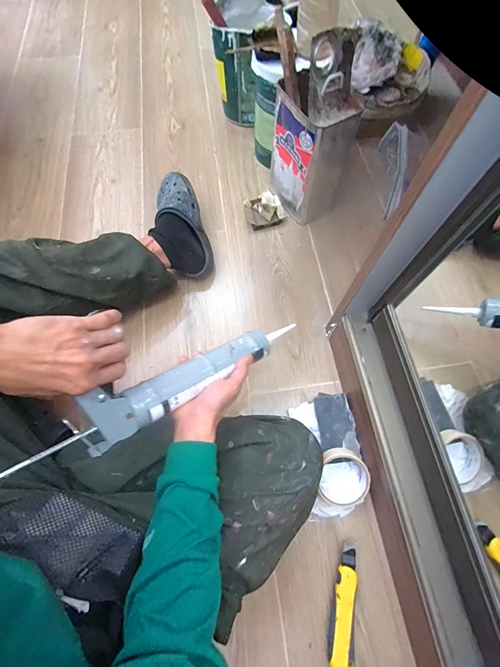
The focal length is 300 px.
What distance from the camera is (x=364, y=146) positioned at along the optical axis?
2.697 feet

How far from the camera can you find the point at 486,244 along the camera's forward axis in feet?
2.239

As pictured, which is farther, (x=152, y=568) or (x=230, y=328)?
(x=230, y=328)

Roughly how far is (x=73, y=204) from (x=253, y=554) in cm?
86.7

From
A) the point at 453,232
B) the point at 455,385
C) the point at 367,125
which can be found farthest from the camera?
the point at 367,125

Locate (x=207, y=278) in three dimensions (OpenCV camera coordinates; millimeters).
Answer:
(-95, -123, 672)

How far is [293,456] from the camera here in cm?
42.1

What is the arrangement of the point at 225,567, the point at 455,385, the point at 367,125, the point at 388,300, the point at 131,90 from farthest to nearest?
the point at 131,90 > the point at 367,125 > the point at 455,385 > the point at 388,300 > the point at 225,567

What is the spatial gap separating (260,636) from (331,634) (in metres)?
0.106

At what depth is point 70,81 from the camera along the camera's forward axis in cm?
95.8

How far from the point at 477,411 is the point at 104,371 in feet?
1.837

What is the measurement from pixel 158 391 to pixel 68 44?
1361mm

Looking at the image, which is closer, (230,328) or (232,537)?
(232,537)

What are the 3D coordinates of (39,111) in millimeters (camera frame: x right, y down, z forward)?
(-647, -680, 916)

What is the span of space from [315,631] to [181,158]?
3.432 ft

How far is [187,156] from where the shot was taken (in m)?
0.823

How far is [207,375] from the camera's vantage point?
0.425 meters

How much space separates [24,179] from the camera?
795 mm

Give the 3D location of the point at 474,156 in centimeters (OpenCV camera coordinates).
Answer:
(20.0, -15.7, 26.5)

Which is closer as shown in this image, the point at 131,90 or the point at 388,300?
the point at 388,300

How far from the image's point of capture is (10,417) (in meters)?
0.397

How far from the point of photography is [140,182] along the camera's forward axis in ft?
2.581

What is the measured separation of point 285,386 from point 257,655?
404 mm
